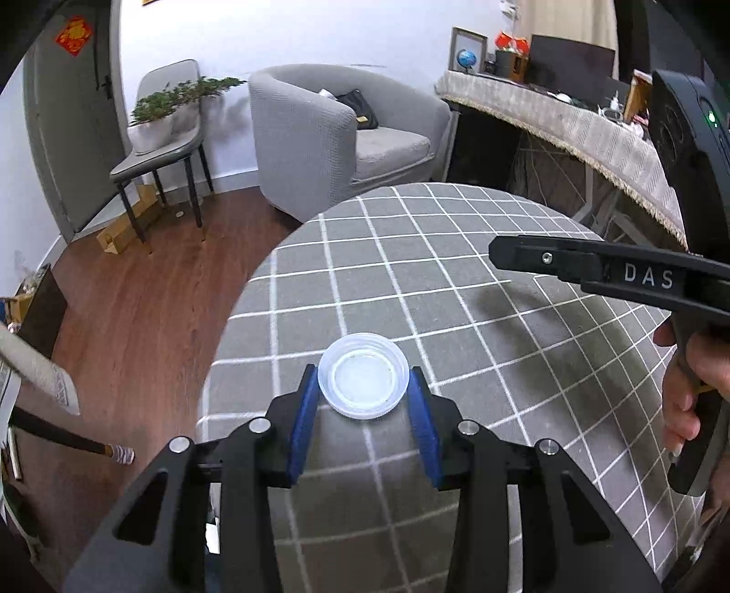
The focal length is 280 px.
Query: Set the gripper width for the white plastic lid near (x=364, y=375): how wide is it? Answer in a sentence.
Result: The estimated width of the white plastic lid near (x=364, y=375) is 4.1 cm.
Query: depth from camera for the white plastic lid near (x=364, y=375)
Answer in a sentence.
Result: Measured from the camera, the white plastic lid near (x=364, y=375) is 12.8 cm away.
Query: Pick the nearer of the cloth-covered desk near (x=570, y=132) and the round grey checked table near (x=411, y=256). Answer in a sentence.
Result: Looking at the cloth-covered desk near (x=570, y=132) and the round grey checked table near (x=411, y=256), the camera sits closer to the round grey checked table.
